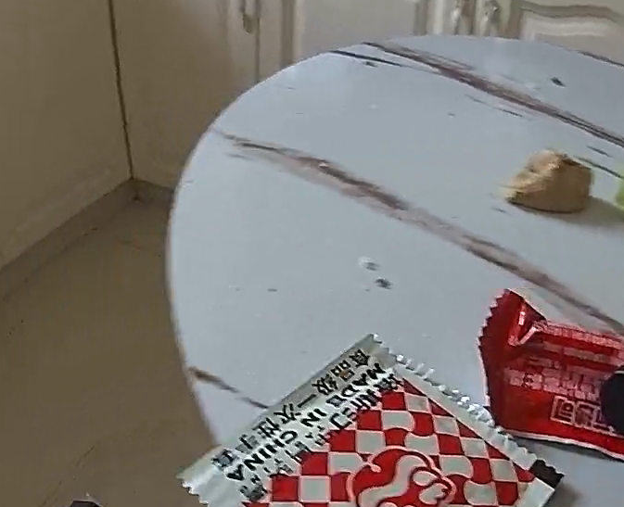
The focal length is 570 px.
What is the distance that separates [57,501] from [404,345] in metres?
0.95

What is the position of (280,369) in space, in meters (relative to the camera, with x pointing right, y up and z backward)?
(-0.012, -0.043, -0.225)

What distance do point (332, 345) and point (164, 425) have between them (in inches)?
37.68

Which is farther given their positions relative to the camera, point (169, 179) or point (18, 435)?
point (169, 179)

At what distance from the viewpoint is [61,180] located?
144.5 cm

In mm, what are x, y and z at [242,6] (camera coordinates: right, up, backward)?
(-148, 538, -1248)

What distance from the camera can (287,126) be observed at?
40.1cm

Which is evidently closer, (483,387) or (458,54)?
(483,387)

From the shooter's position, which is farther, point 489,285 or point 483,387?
point 489,285

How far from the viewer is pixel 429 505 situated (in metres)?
0.17

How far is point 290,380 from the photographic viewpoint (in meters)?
0.22

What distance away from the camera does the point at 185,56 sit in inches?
55.05

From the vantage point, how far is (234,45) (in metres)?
1.31

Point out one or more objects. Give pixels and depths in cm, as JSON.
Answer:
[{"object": "red-and-white checkered wrapper", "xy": [376, 499], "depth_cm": 17.5}]

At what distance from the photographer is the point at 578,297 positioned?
0.27m

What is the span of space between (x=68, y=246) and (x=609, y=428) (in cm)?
155.4

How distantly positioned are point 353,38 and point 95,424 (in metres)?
0.90

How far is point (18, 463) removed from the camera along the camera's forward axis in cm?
101.9
